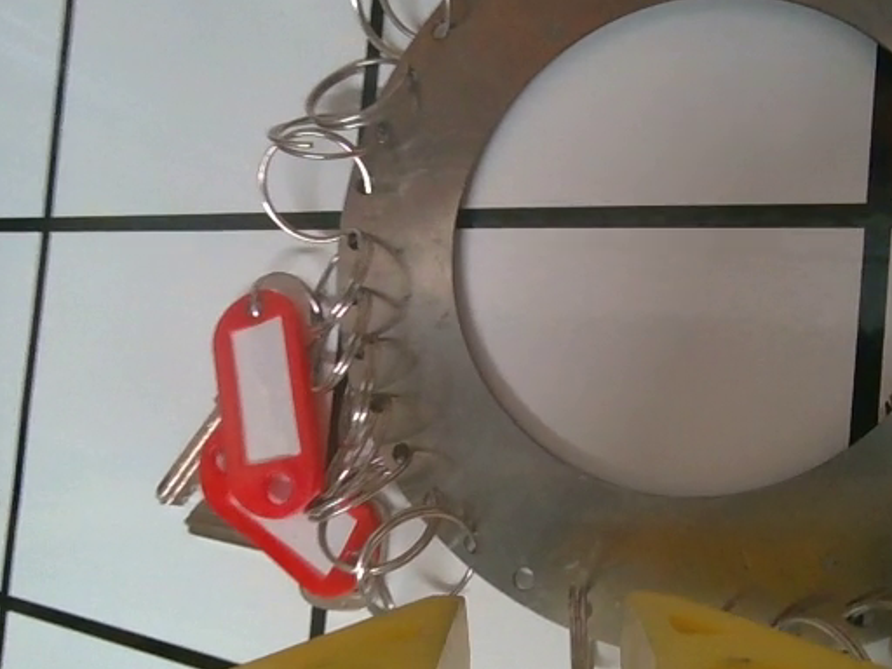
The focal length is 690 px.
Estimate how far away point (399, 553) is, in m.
0.137
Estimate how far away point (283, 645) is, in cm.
14.6
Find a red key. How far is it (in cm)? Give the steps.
Location: (272, 418)
Edge pixels: (261, 292), (279, 516)
Apparent size = sqrt((279 - 261)^2 + (516 - 292)^2) = 225 px
Real size: about 4.8 cm
Depth = focal length * real size / apparent size = 690 * 4.8 / 225 = 14.7 cm
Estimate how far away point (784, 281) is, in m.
0.113
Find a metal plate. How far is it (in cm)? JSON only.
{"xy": [845, 530], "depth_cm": 10.7}
